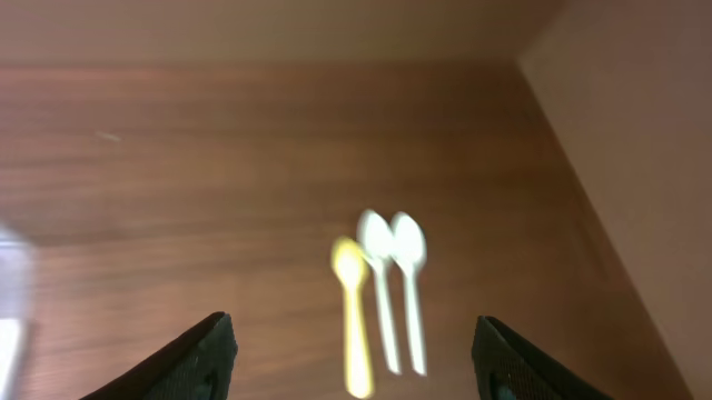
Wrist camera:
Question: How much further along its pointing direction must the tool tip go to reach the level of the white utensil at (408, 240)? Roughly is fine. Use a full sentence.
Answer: The forward offset of the white utensil at (408, 240) from the gripper's fingertips along the gripper's axis is 11 inches.

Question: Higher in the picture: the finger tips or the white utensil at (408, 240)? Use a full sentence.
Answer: In the picture, the white utensil at (408, 240) appears higher than the finger tips.

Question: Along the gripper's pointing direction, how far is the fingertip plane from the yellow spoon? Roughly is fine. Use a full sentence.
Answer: The approach-axis offset between the TCP and the yellow spoon is 10 inches.

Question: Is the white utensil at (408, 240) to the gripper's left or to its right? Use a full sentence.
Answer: Relative to my fingers, the white utensil at (408, 240) is on my right.

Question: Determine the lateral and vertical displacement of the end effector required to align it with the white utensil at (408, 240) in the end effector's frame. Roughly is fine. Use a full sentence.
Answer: The alignment correction needed for the white utensil at (408, 240) in the gripper's own frame is 2 inches to the right and 6 inches down.

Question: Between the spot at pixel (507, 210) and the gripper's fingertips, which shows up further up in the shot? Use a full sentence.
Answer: The spot at pixel (507, 210) is further up in the shot.

